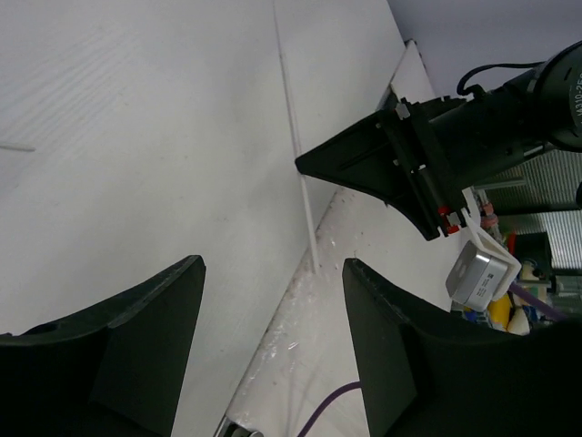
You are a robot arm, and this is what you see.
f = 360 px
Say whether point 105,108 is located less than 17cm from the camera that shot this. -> No.
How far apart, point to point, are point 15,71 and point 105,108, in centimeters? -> 6.0cm.
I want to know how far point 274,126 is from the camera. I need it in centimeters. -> 42.9cm.
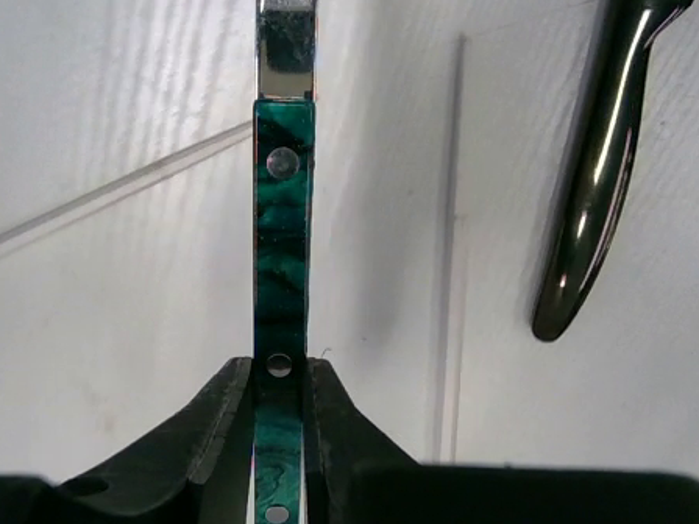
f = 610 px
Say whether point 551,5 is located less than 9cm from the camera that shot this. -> No.
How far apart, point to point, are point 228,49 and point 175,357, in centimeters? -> 11.2cm.
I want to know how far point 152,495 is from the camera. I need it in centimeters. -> 6.4cm.
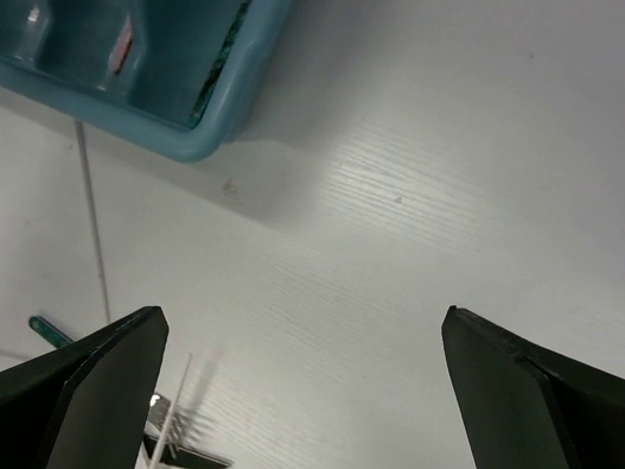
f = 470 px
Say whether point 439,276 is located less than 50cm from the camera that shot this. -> Yes.
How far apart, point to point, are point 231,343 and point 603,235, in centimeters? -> 27.0cm.
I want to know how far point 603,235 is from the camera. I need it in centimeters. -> 29.2cm.
